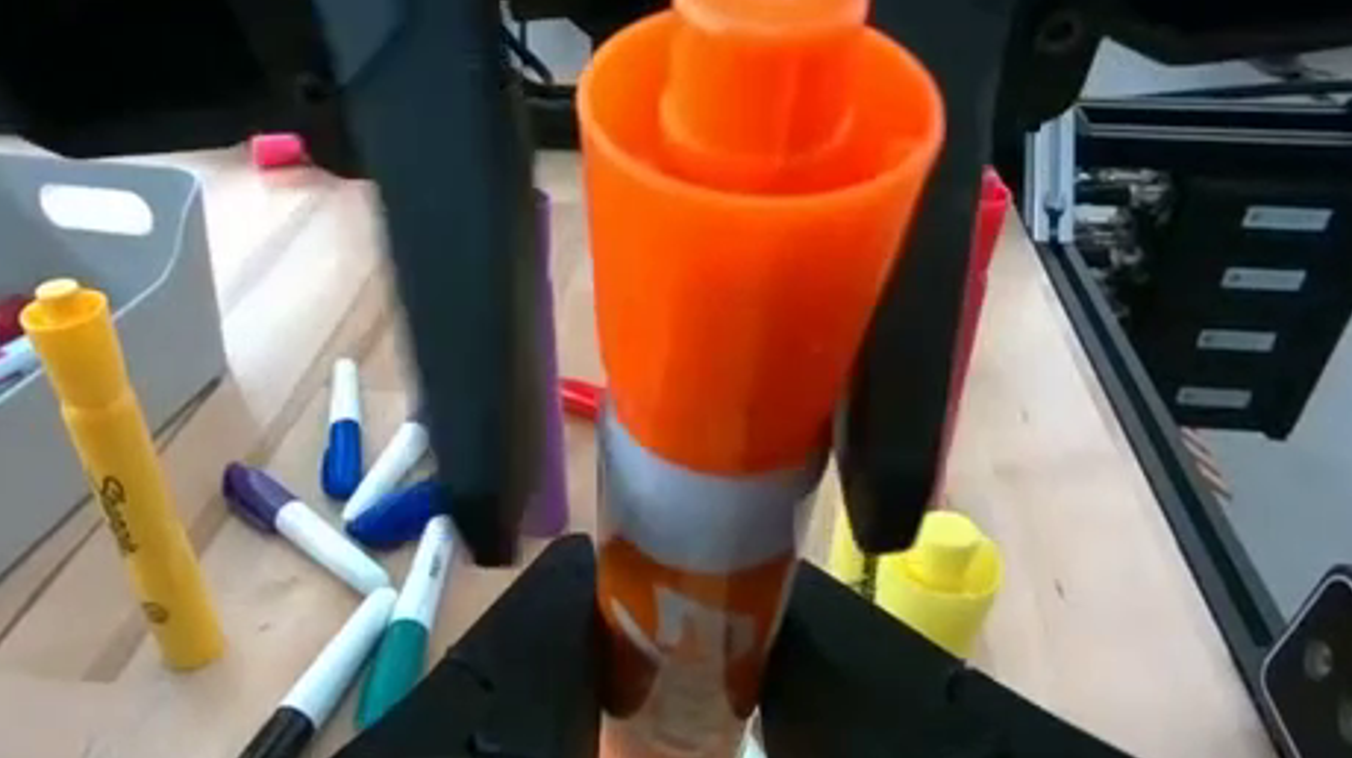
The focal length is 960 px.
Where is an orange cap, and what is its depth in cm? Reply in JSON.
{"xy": [759, 107], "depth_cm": 5.0}
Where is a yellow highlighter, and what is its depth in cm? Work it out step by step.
Location: (69, 312)
Endpoints: (91, 488), (156, 461)
Size in the image = √((156 - 91)² + (488 - 461)²) = 70 px
Actual size ≈ 1.7 cm
Distance from the camera = focal length · actual size / size in the image = 960 · 1.7 / 70 = 23.3 cm
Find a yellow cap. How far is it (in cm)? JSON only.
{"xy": [936, 583], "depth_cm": 14.2}
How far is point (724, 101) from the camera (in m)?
0.050
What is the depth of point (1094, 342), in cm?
40.6
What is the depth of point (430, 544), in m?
0.303
